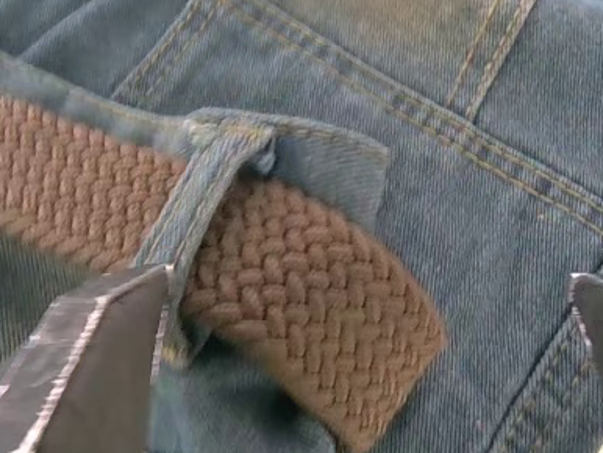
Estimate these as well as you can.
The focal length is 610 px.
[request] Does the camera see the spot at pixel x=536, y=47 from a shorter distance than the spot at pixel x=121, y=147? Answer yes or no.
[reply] no
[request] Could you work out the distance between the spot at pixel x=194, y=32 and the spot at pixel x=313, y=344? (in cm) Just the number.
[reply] 10.7
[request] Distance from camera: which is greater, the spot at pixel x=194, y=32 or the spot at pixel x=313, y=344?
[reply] spot at pixel x=194, y=32
